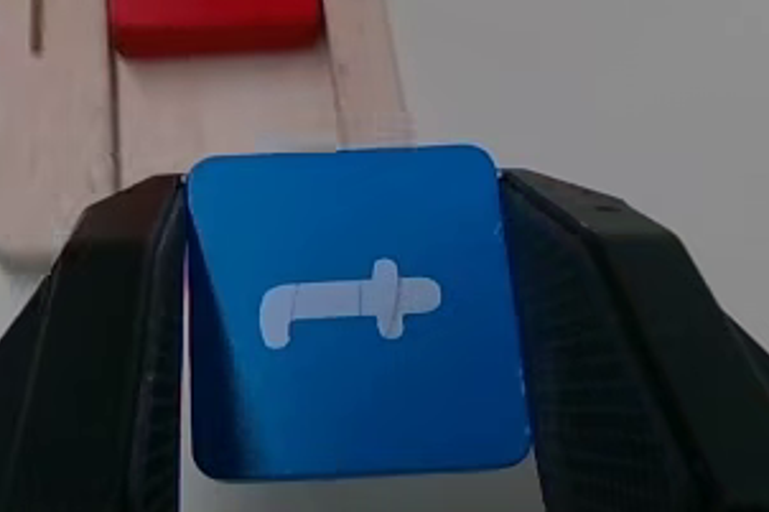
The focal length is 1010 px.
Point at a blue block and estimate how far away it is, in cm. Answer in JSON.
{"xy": [347, 276], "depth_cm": 9.2}
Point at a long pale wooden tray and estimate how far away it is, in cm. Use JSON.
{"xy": [82, 123], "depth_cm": 15.1}
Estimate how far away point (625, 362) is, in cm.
6.8
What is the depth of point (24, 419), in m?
0.065
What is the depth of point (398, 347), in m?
0.090
